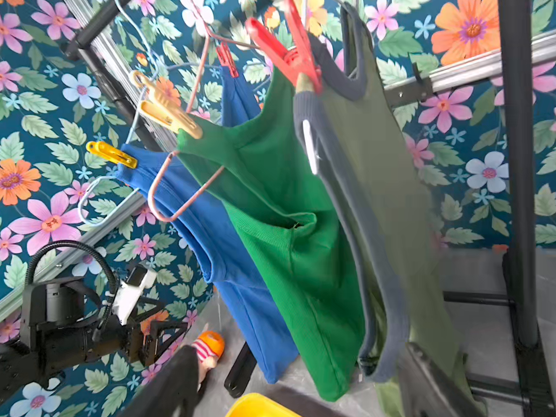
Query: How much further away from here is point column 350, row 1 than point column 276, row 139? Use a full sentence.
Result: Relative to point column 276, row 139, point column 350, row 1 is further back by 78mm.
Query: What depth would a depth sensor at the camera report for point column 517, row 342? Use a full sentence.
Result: In this image, the depth of point column 517, row 342 is roughly 460mm.
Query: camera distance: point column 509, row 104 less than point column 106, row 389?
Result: yep
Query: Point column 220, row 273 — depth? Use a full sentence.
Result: The scene depth at point column 220, row 273 is 433mm.
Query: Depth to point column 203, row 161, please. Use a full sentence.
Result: The camera sees point column 203, row 161 at a depth of 298mm.
